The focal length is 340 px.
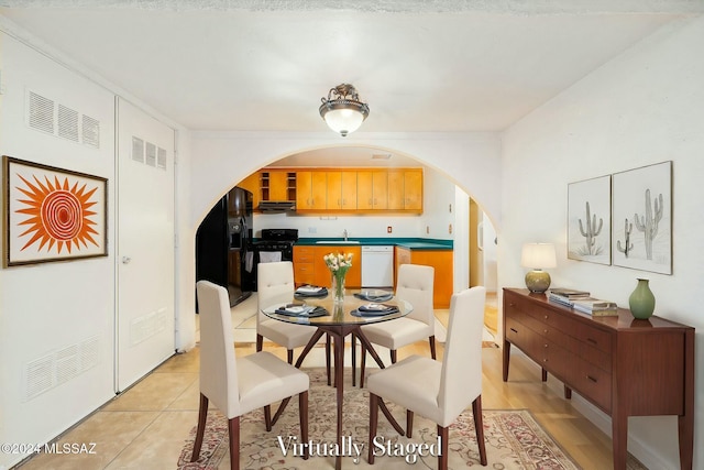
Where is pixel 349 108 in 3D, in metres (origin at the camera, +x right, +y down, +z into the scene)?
(-0.02, -0.85, 2.27)

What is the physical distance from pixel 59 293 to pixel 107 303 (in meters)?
0.44

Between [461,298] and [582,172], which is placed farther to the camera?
[582,172]

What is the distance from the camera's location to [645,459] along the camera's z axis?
1.91 metres

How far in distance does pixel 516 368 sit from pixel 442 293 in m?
2.05

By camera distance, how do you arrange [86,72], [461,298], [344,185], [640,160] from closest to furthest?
[461,298] → [640,160] → [86,72] → [344,185]

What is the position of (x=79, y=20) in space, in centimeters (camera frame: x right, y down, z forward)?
(-145, -114, 180)

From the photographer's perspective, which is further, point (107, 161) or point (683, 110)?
point (107, 161)

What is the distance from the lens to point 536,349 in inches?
95.6

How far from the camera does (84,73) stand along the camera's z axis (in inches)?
91.8

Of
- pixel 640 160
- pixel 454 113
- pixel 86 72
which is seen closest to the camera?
pixel 640 160

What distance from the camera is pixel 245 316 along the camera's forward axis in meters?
4.89

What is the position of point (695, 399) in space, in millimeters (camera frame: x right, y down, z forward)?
(1673, 798, 1646)

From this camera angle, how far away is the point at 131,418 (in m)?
2.37

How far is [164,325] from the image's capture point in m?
3.37

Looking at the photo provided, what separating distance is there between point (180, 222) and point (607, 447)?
3.98 metres

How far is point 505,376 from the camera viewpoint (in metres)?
2.94

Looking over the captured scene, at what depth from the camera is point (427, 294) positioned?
116 inches

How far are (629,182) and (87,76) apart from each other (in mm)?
3630

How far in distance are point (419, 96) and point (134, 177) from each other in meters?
2.51

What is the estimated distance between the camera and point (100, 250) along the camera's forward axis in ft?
8.21

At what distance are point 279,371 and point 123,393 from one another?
1.70 meters
